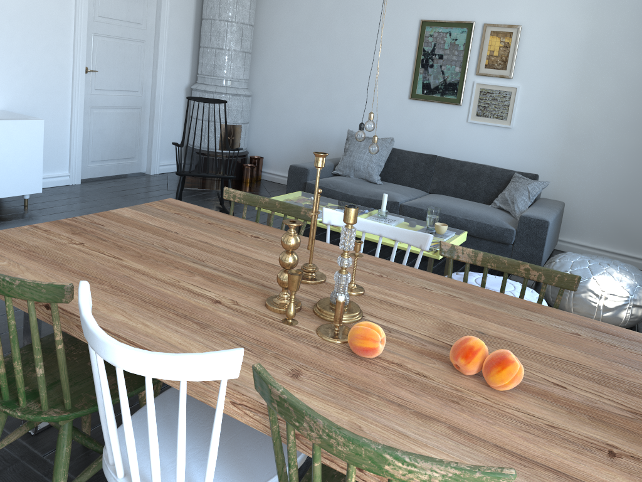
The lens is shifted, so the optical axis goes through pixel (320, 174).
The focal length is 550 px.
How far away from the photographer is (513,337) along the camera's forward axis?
1511 mm

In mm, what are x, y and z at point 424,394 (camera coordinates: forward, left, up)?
(1179, -220, -468)

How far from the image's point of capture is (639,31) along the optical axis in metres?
4.74

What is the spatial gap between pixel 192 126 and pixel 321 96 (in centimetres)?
156

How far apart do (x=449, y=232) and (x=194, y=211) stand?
1026cm

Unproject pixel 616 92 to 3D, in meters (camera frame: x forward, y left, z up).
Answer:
(4.87, -2.61, 0.73)

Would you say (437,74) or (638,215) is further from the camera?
(437,74)

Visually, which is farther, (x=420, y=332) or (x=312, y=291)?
(x=312, y=291)

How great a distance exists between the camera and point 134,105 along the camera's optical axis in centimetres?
604

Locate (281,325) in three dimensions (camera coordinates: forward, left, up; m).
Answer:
(1.42, 0.10, -0.39)

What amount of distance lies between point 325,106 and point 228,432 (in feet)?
16.9

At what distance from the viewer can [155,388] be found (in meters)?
2.15

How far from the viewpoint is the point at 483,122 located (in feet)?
17.9

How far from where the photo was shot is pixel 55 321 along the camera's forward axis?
129 cm

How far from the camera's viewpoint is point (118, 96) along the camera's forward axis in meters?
5.84

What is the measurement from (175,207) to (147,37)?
4172 millimetres

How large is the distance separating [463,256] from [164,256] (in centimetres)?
102

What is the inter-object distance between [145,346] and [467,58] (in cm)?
487

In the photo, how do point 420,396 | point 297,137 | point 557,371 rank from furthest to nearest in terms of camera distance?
1. point 297,137
2. point 557,371
3. point 420,396

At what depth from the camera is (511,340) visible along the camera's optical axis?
149 cm

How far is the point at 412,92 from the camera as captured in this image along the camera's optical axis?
19.0 ft

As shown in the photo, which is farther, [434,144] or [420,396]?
[434,144]

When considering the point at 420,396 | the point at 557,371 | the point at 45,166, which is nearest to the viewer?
the point at 420,396
